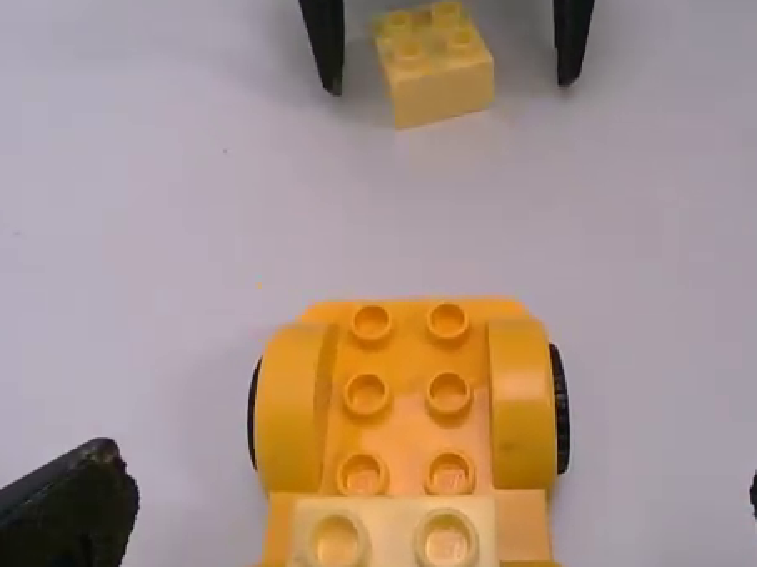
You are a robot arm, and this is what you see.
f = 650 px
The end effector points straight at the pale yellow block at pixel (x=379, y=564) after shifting 0.9 centimeters left and 1.2 centimeters down.
